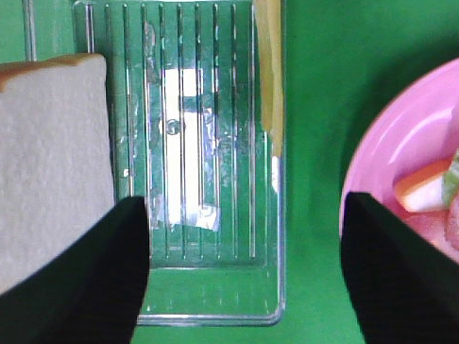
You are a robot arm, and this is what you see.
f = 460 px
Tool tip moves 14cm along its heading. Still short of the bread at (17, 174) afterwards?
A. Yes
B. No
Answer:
B
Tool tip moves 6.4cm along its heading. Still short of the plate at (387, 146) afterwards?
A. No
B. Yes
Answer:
B
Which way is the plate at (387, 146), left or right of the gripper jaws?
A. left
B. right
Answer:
B
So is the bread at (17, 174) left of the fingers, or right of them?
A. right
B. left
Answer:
B
